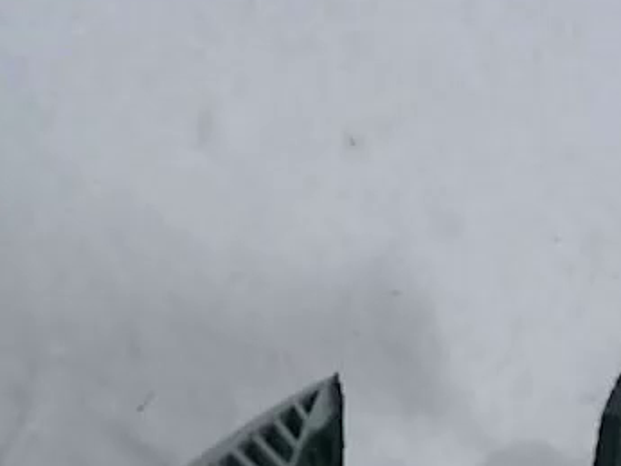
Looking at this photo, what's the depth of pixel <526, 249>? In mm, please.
159
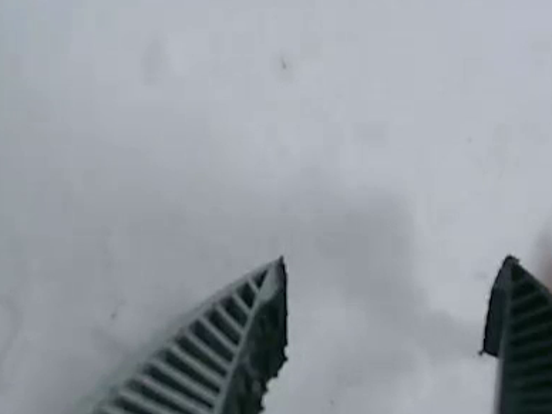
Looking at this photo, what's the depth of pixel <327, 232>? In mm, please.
142
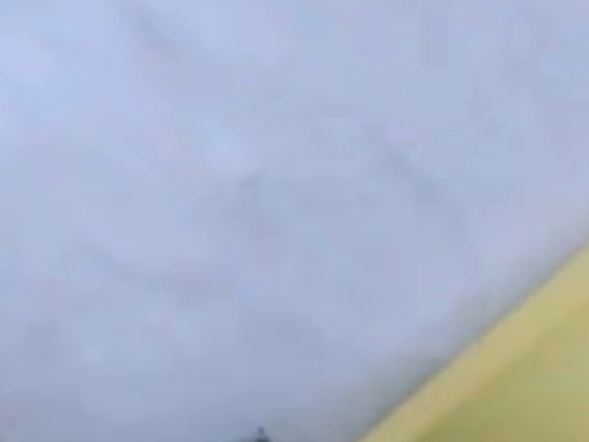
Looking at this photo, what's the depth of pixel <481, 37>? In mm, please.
101
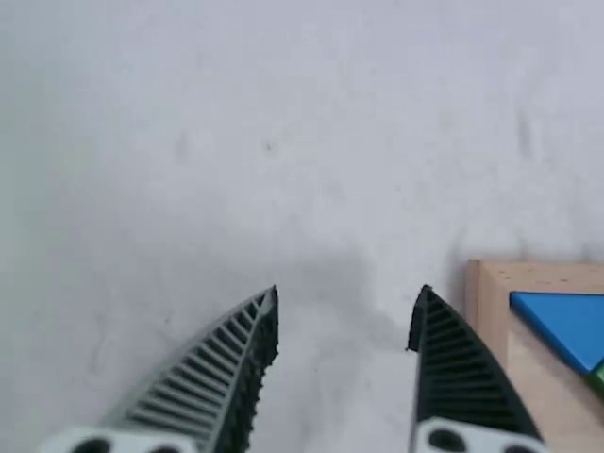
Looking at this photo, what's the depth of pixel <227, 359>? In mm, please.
96
